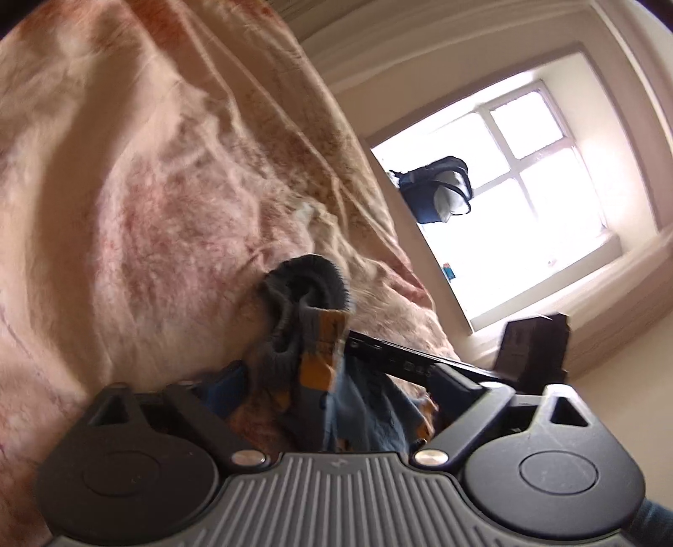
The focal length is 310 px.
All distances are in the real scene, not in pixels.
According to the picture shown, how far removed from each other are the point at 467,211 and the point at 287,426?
1813mm

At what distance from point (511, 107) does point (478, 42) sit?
3.017 feet

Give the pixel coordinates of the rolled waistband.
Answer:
[307, 295]

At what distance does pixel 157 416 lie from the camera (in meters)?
0.08

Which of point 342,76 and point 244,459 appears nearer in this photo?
point 244,459

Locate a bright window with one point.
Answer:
(526,189)

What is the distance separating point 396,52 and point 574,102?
158.7 cm

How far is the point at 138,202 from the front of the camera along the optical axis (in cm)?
11.5

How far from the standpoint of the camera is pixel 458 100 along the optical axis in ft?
4.42

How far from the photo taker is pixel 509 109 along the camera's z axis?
1.87 meters

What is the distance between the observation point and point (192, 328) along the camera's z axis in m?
0.12

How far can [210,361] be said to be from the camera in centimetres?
11.9

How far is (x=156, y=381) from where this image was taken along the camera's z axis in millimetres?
93

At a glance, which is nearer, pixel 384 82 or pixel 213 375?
pixel 213 375

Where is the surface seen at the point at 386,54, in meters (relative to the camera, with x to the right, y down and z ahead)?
(0.234, -1.195, 1.224)

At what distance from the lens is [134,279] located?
0.10m

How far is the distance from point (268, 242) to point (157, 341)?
0.12m

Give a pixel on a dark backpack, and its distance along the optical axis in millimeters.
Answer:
(437, 192), 1605 millimeters

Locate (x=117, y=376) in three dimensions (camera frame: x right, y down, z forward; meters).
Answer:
(-0.072, 0.027, 0.079)

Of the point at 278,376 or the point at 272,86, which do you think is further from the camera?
the point at 272,86
